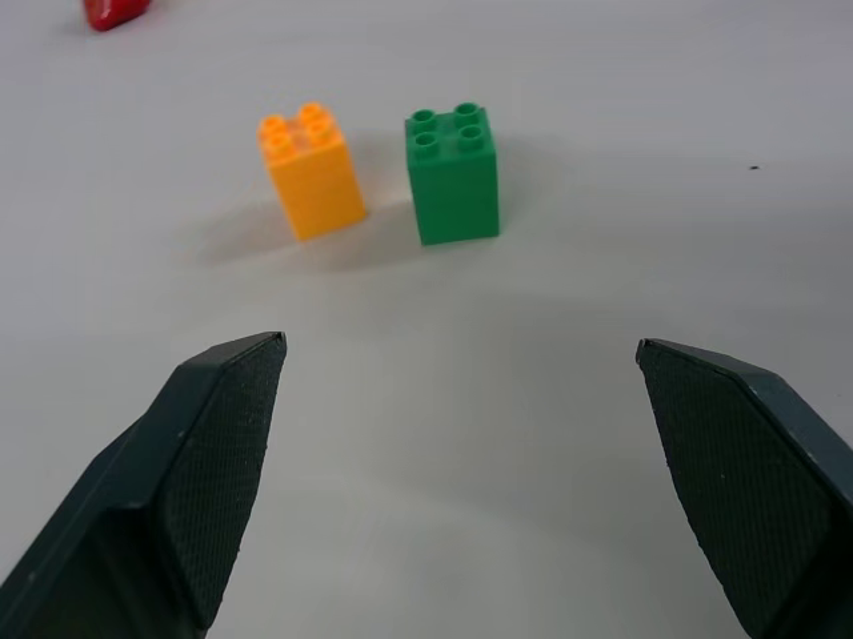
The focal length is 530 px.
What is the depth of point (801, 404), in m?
0.070
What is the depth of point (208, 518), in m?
0.068
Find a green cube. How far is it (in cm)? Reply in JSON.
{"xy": [451, 159], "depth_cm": 18.6}
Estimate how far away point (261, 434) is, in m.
0.089
